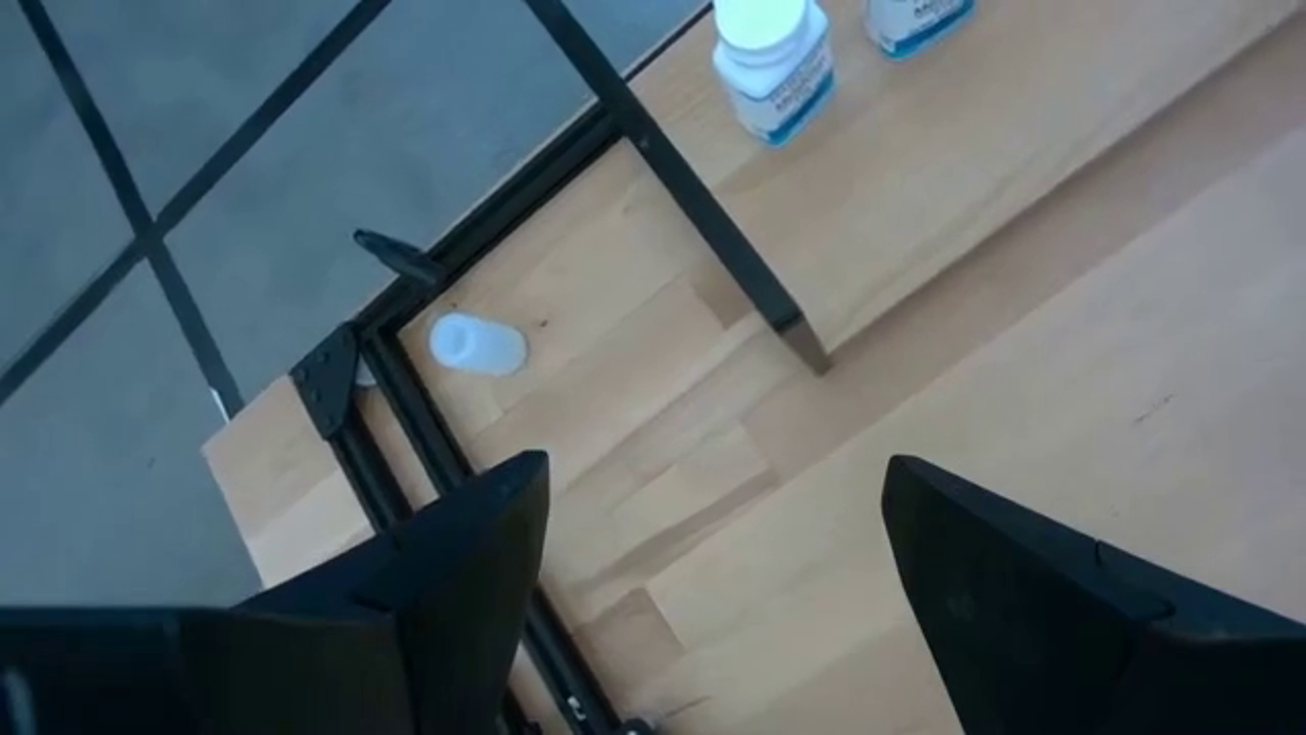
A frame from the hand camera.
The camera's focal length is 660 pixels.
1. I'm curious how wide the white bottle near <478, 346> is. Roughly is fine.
The white bottle near <478, 346>: about 31 mm.
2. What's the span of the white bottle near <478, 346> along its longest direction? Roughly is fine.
Somewhere around 64 mm.
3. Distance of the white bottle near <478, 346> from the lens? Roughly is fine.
Maybe 395 mm.
